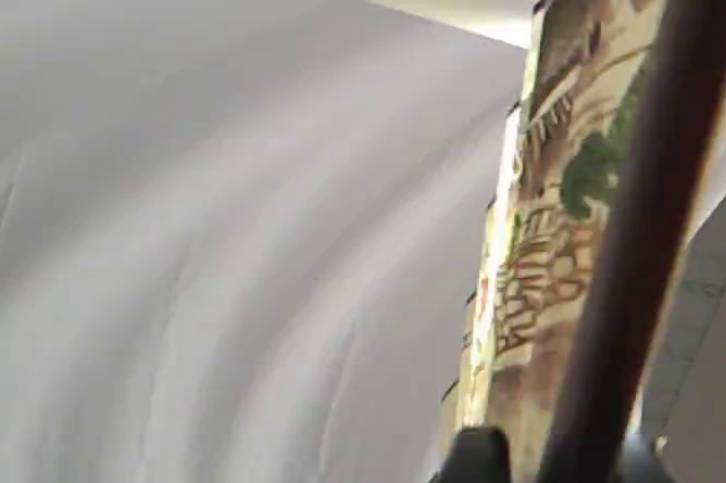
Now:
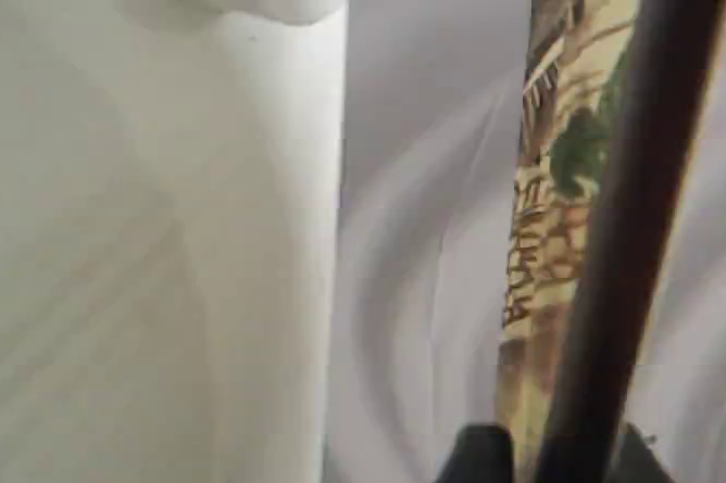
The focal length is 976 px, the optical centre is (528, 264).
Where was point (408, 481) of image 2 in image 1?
out of view
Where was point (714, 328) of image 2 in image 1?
[296, 387]
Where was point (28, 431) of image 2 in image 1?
out of view
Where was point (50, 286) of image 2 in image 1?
out of view
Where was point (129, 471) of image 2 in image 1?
out of view
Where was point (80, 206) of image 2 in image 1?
out of view
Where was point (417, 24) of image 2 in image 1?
out of view
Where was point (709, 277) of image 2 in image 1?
[283, 337]
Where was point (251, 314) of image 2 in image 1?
out of view
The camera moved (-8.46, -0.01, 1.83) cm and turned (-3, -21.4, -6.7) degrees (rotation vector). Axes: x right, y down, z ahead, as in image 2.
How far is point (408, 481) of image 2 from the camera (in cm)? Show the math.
Same point in image 1: out of view, so can't triangulate
Depth ≈ 179.9 cm
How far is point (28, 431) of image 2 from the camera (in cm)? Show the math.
Same point in image 1: out of view, so can't triangulate
Depth ≈ 28.1 cm
